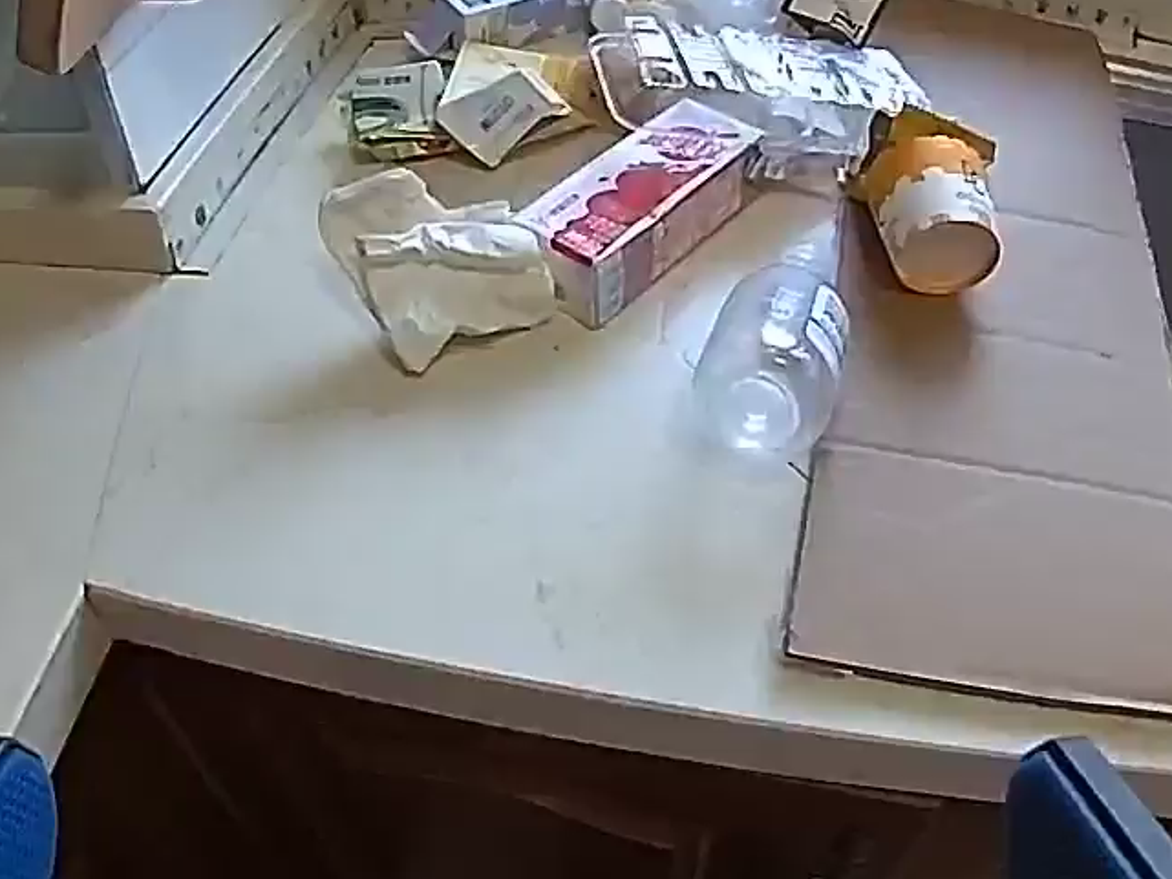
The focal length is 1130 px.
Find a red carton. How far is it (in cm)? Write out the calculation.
Location: (660, 192)
Edges: (611, 148), (686, 253)
Span in pixels = sqrt((686 - 611)**2 + (253 - 148)**2) = 129 px
True span ~ 6.3 cm
Depth = focal length * true span / span in pixels = 1130 * 6.3 / 129 = 55.2 cm
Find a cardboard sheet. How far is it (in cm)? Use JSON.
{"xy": [995, 488], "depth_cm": 41.9}
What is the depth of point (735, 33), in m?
0.563
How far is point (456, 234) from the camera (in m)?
0.483
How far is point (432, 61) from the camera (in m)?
0.662
